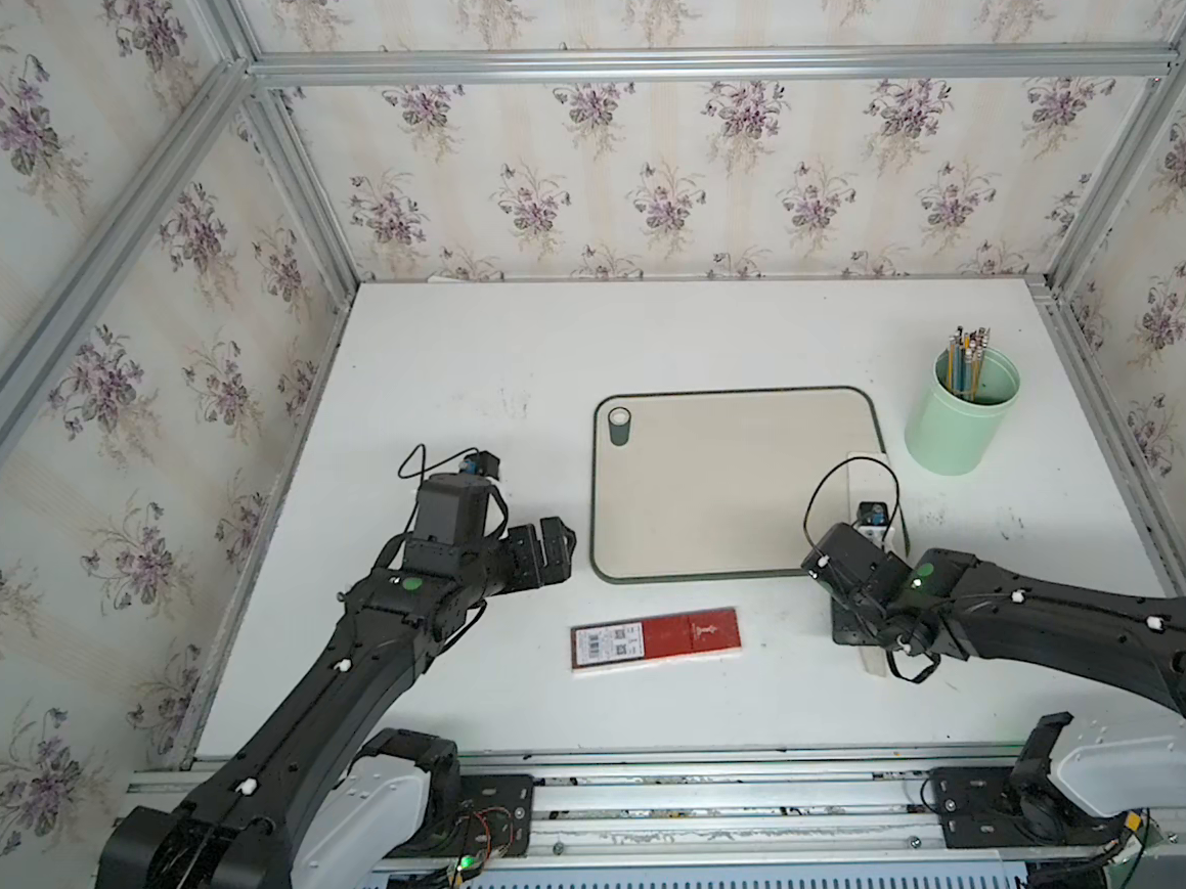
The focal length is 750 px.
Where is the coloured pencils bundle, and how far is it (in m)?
(966, 348), 0.907 m
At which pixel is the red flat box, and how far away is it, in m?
(674, 638), 0.848 m
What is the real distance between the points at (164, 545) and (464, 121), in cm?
64.8
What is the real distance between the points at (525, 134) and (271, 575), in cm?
67.2
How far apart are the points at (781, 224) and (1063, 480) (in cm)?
55.1
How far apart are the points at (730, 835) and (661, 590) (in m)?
0.26
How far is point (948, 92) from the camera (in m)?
1.04
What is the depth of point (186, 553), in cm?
86.5
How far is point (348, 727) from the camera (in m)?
0.49
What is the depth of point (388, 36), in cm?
95.9
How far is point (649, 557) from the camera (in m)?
0.92
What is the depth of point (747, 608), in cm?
88.8
